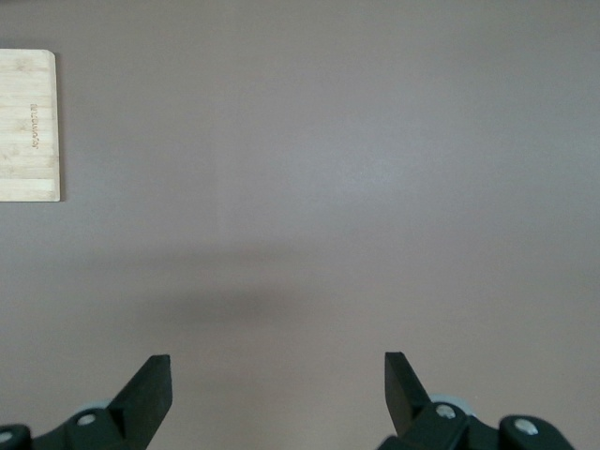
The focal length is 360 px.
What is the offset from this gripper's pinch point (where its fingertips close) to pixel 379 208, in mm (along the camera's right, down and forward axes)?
(138, -89, 438)

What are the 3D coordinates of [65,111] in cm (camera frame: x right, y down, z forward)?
(-38.7, -18.8, 58.6)

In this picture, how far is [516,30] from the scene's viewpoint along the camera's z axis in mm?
584

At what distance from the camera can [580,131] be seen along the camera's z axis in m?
0.595

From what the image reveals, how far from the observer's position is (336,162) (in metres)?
0.597

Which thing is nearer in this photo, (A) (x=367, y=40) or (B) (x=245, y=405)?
(A) (x=367, y=40)

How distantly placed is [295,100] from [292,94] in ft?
0.040

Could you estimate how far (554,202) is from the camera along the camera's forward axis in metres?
0.603

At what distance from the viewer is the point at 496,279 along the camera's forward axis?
61.1cm

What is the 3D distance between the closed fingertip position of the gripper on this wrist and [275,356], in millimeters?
484

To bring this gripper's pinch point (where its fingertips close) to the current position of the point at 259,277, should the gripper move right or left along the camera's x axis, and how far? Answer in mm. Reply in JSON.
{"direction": "left", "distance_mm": 61}

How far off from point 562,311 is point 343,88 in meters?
0.531

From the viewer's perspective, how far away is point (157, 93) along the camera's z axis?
58.7 centimetres

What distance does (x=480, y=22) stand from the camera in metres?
0.583

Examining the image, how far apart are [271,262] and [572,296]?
1.695 ft

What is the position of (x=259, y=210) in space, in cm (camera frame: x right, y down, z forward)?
(-7.1, -2.6, 60.1)

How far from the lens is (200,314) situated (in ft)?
2.009

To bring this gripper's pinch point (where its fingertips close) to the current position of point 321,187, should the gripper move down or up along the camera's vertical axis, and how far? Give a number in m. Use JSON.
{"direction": "up", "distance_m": 0.123}

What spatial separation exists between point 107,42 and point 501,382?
34.31 inches

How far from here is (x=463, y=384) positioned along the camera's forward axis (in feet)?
2.044

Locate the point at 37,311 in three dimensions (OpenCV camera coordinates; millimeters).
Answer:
(-449, 145, 610)

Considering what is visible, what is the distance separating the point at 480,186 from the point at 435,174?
78 mm

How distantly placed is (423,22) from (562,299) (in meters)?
0.520
